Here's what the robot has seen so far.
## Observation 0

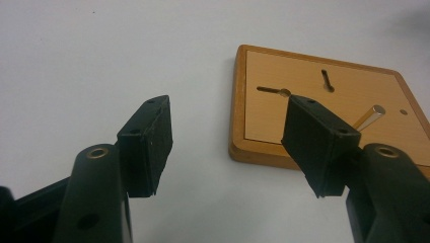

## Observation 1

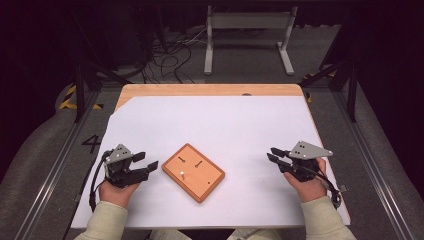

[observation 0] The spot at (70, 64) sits 8.5 inches from the camera.
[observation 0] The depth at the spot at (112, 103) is 7.6 inches.
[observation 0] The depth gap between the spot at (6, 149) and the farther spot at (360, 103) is 1.6 inches.
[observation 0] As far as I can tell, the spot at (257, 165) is 6.8 inches from the camera.
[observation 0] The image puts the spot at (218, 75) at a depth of 9.0 inches.
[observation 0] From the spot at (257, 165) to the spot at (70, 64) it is 8.0 inches.
